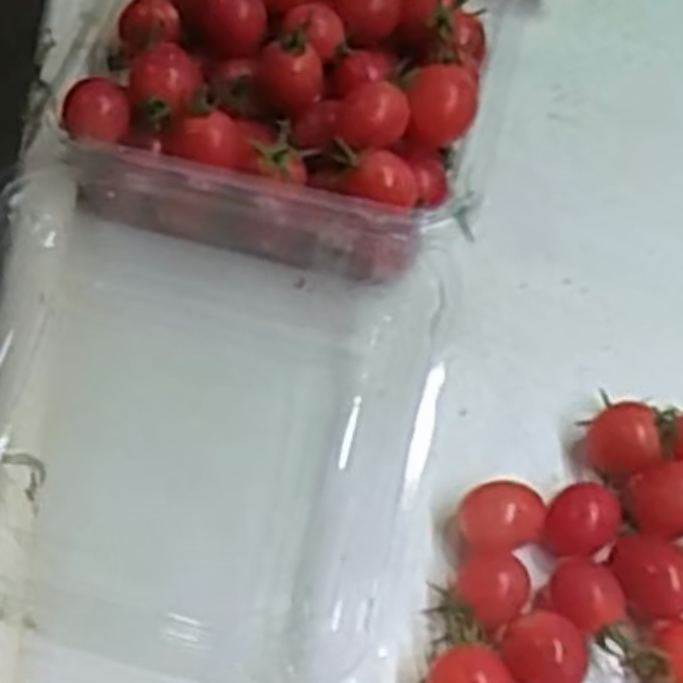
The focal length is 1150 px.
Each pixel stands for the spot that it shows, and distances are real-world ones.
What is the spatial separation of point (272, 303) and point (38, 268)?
0.094 meters

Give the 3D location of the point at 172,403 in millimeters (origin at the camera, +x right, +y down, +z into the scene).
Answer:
(-65, 24, 430)

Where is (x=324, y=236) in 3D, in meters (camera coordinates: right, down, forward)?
(-0.007, -0.040, 0.446)

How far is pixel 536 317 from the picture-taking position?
1.574 feet

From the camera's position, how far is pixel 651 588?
0.399 m

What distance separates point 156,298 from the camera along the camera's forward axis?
45.6cm

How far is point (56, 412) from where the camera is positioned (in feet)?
1.351

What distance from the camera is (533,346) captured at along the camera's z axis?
0.475m

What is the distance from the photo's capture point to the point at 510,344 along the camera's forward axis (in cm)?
47.4

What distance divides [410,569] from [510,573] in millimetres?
36

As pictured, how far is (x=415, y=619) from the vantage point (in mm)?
401

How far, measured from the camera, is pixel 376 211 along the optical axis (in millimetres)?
432

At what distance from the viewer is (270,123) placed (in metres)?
0.447

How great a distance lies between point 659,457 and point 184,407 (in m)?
0.176

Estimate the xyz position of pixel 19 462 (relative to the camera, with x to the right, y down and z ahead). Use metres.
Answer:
(-0.114, 0.043, 0.396)
